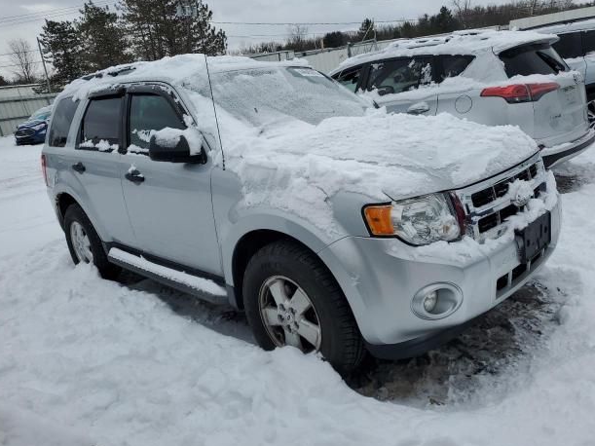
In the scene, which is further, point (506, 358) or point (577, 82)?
point (577, 82)

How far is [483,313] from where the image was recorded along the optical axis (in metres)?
2.33

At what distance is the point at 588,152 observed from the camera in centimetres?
669

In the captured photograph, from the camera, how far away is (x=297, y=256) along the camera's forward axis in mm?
2460

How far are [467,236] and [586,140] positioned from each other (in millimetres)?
3771

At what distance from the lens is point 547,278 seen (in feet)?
11.4

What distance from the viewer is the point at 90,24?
39.0 m

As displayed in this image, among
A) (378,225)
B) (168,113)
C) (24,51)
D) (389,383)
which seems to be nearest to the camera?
(378,225)

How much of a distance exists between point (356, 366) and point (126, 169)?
2.23m

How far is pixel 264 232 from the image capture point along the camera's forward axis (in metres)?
2.69

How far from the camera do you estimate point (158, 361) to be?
2.96m

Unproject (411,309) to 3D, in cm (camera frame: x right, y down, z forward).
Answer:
(52, 39, 219)

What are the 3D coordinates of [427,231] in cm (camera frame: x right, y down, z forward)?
(60, 4, 223)

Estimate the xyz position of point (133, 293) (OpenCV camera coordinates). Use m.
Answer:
(-1.34, 0.58, 3.96)

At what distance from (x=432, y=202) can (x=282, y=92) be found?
180cm

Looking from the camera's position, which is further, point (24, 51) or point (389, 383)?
point (24, 51)

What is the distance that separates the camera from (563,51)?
7.77 metres

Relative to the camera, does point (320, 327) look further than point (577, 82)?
No

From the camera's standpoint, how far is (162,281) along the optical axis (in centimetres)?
350

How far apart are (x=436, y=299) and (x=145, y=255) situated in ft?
7.71

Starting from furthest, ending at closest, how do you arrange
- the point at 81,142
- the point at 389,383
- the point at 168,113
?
the point at 81,142
the point at 168,113
the point at 389,383

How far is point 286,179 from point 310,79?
5.90ft

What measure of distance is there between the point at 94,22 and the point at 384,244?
42.6 meters
